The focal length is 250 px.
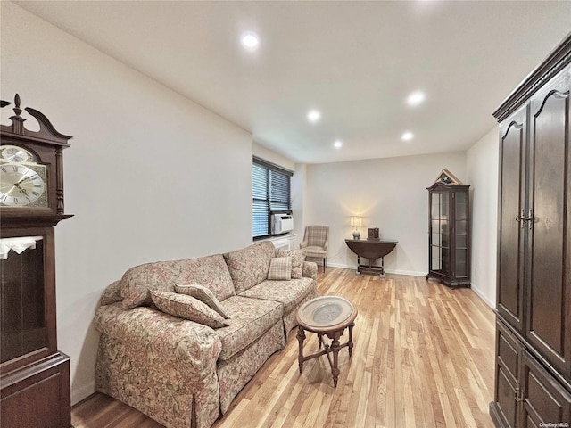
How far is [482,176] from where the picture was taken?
3922mm

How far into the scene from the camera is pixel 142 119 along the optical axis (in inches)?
85.0

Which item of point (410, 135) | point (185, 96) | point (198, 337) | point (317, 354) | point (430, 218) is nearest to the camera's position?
point (198, 337)

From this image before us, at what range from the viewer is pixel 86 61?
5.81ft

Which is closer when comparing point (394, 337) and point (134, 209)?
point (134, 209)

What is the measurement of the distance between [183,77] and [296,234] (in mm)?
4166

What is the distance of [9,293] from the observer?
4.16 feet

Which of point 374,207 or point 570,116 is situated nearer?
point 570,116

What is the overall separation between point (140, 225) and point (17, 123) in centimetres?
111

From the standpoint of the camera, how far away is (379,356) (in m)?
2.31

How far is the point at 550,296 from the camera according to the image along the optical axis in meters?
1.06

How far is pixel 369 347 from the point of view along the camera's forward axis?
8.08ft

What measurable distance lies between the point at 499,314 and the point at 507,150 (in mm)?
1021

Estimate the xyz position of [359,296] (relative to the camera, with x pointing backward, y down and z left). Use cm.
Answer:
(-393, 131, -117)

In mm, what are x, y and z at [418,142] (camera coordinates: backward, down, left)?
(-4137, -1202, -2232)

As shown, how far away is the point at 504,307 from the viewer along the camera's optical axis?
58.9 inches

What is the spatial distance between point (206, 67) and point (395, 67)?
151cm

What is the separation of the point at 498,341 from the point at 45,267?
2.70 m

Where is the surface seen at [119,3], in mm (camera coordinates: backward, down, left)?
(-1392, -1188, 937)

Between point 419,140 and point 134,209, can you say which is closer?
point 134,209

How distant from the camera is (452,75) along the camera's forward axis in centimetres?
207

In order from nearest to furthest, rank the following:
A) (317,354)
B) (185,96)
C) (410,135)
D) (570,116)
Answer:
(570,116) → (317,354) → (185,96) → (410,135)

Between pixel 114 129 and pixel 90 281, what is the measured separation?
1.17 meters
